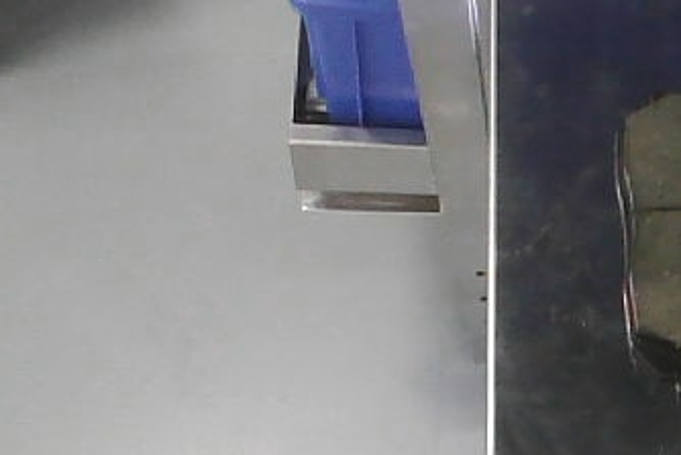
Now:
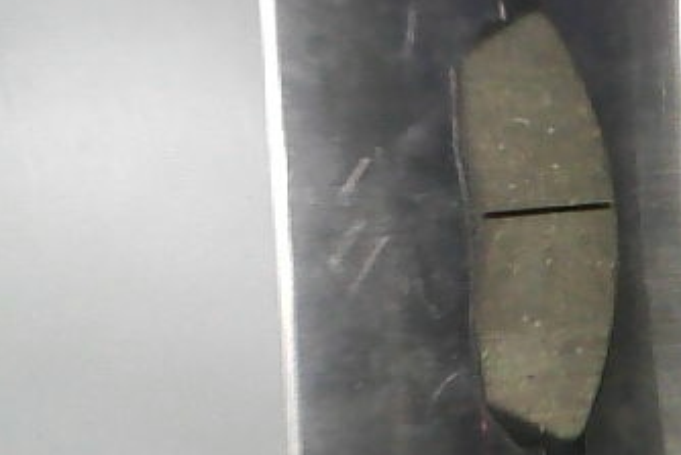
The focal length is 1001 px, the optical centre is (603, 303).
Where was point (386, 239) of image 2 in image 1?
[565, 236]
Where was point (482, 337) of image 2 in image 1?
[634, 284]
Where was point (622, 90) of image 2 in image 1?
out of view
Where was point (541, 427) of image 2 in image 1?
[677, 344]
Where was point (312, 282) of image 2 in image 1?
[511, 261]
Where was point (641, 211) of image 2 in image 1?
out of view
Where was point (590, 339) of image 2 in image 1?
out of view
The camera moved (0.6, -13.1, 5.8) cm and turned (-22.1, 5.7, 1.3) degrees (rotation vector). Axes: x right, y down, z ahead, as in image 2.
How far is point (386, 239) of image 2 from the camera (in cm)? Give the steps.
Same point in image 1: (565, 236)
Lens distortion: small
Without the rotation = (565, 236) rotated by (22.1, -5.7, -1.3) degrees = (447, -185)
Disparity in y = -185 - 239 = -424 px
Pixels from centre = -185 - 303 = -488 px
Depth = (focal length * move down - pixels from centre * move ahead) / disparity = (1001 * (-13.1) - (-488) * 5.8) / (-424) = (-13113.1 - (-2830.4)) / (-424) = -10282.7 / (-424) = 24.3 cm
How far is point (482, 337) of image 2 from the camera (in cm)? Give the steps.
Same point in image 1: (634, 284)
Lens distortion: small
Without the rotation = (634, 284) rotated by (22.1, -5.7, -1.3) degrees = (526, -126)
Disparity in y = -126 - 337 = -463 px
Pixels from centre = -126 - 303 = -429 px
Depth = (focal length * move down - pixels from centre * move ahead) / disparity = (1001 * (-13.1) - (-429) * 5.8) / (-463) = (-13113.1 - (-2488.2)) / (-463) = -10624.9 / (-463) = 22.9 cm
